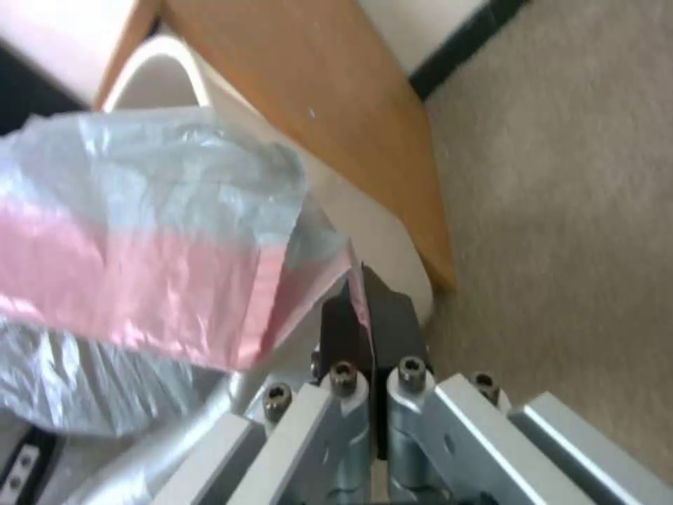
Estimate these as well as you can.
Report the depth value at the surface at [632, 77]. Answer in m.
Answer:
0.417
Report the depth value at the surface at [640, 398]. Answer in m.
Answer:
0.333
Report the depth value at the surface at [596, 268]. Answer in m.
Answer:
0.389
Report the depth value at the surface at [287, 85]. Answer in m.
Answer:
0.340
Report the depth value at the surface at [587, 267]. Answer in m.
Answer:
0.395
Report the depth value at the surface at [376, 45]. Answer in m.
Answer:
0.612
